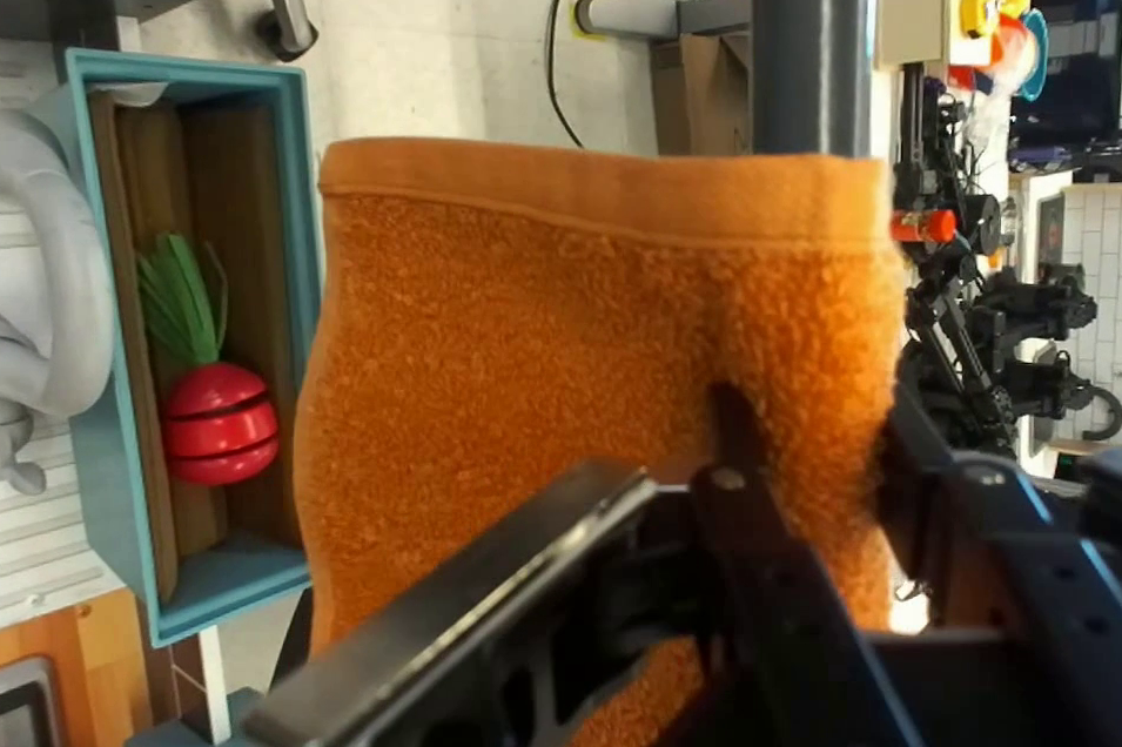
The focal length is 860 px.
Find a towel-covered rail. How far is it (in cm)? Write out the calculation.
Pixel: (810, 47)
Edges: (752, 43), (872, 43)
Span in pixels = 872 - 752 = 120 px
Actual span ~ 2.0 cm
Depth = focal length * actual span / span in pixels = 860 * 2.0 / 120 = 14.3 cm
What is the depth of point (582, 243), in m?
0.160
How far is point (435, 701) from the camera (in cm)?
8.4
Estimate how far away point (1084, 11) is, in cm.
171.3
